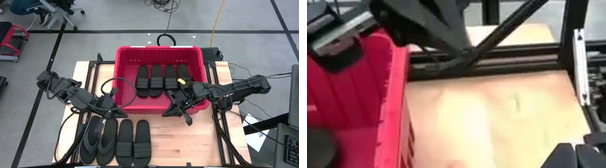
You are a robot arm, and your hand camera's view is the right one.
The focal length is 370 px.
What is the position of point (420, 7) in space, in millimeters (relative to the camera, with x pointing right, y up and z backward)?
(-25, 56, -283)

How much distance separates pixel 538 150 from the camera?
2.089 ft

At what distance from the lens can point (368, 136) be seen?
2.209ft

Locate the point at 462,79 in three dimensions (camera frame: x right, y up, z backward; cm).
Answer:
(1.5, 1.0, -78.5)

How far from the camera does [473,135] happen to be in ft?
2.204

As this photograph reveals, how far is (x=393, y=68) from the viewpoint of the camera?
488 millimetres

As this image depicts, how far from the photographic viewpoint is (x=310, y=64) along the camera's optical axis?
589 mm

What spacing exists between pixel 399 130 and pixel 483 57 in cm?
42.3

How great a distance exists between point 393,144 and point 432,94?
1.170 ft

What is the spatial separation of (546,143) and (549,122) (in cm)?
5.3

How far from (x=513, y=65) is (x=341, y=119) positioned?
0.346 metres

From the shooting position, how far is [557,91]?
0.741m

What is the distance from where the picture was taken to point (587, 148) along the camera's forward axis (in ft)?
0.311

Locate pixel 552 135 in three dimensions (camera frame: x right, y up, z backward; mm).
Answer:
(177, -95, -658)

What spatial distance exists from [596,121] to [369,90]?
0.408m

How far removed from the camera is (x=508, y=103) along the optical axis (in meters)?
0.724

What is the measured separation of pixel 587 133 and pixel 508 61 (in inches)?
9.39

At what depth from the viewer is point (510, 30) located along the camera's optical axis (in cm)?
71.3
